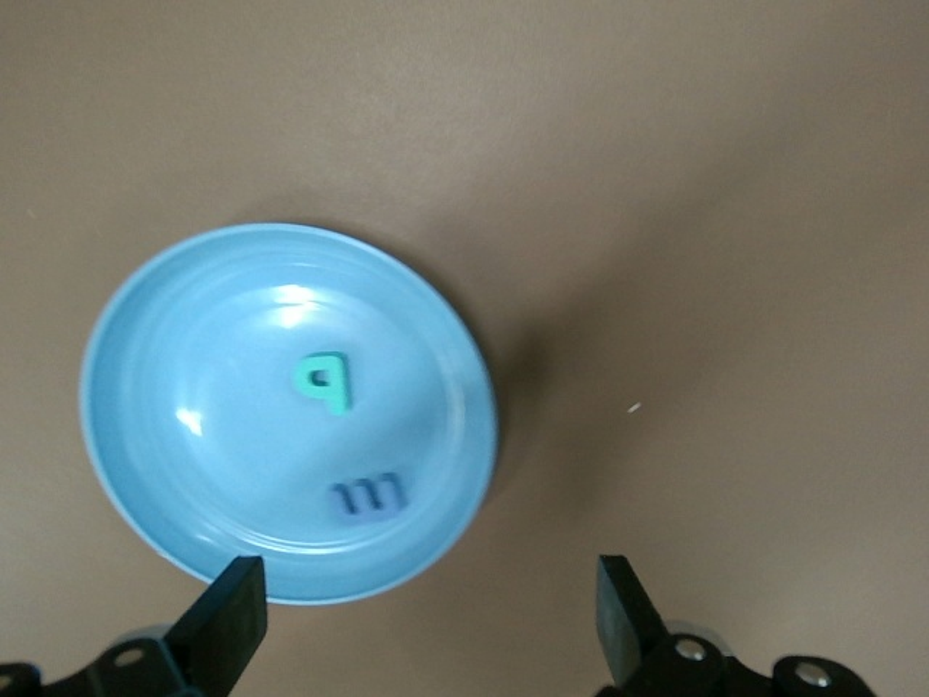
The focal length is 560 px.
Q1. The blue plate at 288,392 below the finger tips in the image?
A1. no

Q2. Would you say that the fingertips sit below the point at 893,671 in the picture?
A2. no

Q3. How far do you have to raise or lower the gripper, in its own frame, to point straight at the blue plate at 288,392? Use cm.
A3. up 3.2 cm

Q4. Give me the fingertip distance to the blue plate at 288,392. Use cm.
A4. approximately 15.3 cm

